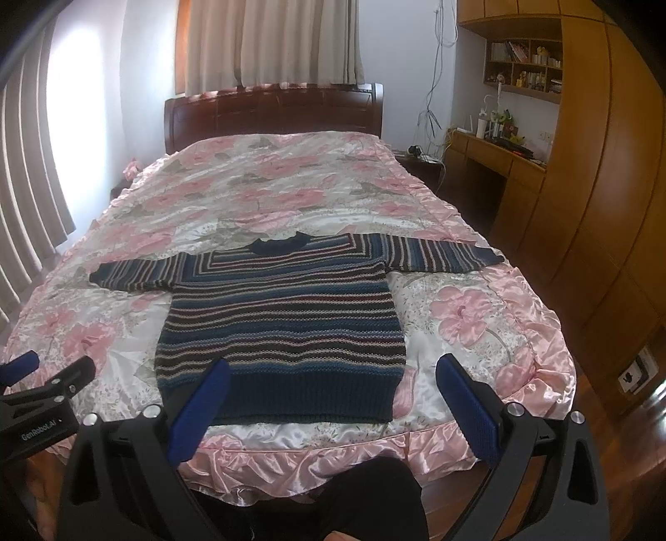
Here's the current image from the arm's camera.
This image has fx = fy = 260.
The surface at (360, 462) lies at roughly 330mm from the camera.
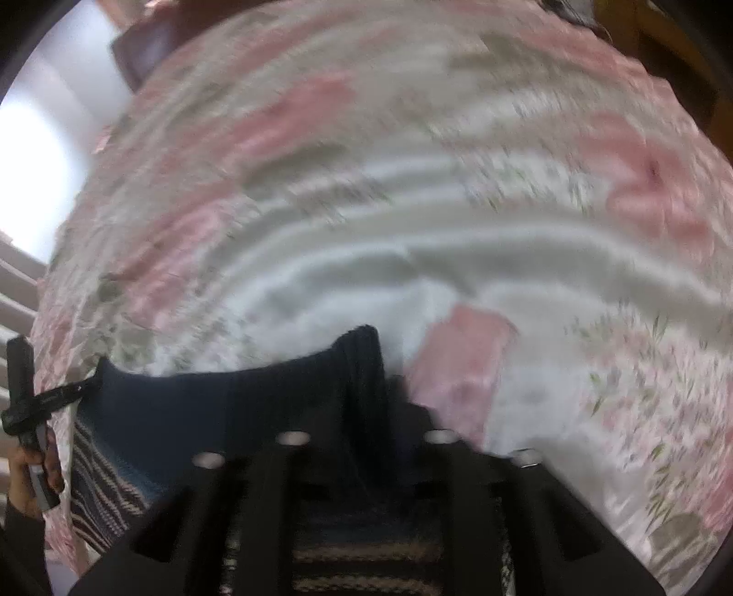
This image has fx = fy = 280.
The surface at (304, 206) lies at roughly 185mm from the camera.
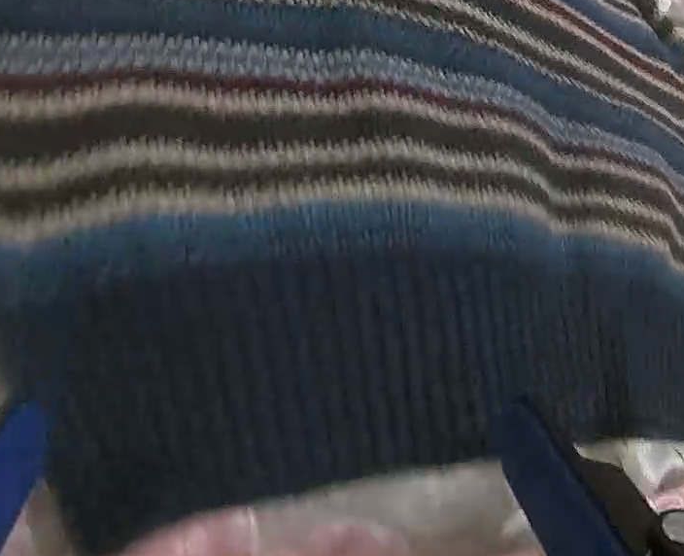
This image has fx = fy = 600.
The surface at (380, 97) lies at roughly 250mm from the camera.
